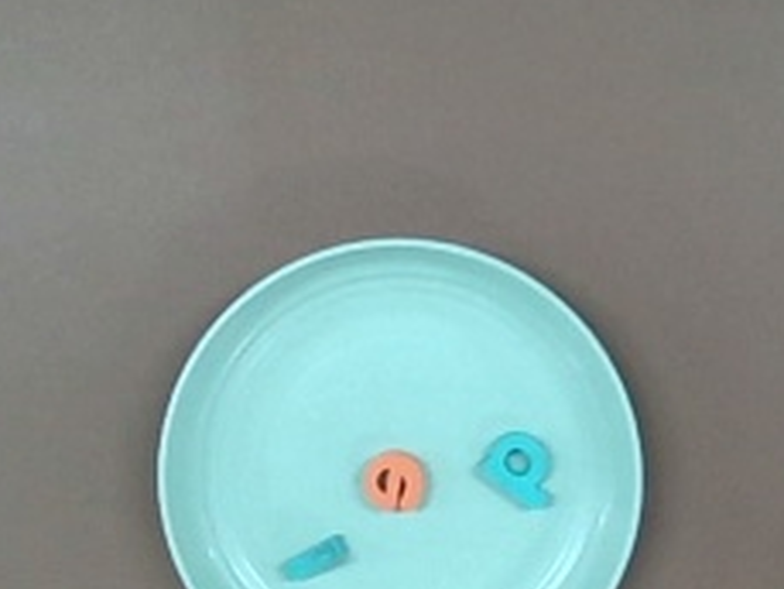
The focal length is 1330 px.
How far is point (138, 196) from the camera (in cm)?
55.9
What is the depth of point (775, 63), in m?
0.548
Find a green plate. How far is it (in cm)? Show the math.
Location: (381, 344)
Edges: (159, 477), (641, 477)
Size in the image = 641 - 159 = 482 px
True size ≈ 19.9 cm
Distance from the camera = focal length · true size / size in the image = 1330 · 19.9 / 482 = 54.9 cm
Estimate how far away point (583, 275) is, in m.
0.559
